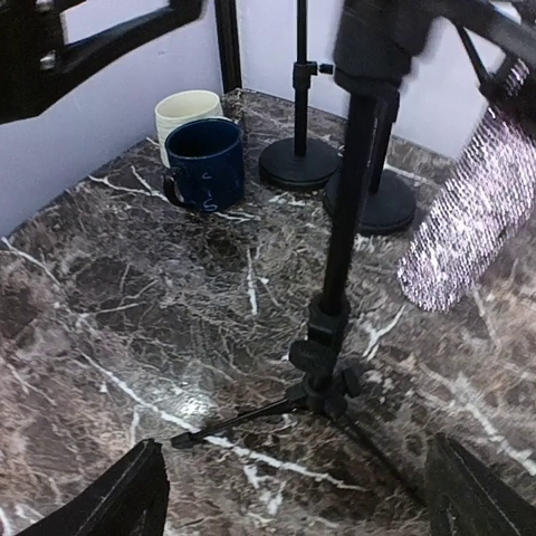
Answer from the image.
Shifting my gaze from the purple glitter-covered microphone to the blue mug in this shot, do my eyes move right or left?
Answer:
left
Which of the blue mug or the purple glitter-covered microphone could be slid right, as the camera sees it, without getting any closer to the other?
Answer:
the purple glitter-covered microphone
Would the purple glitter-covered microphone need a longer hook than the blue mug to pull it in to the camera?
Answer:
no
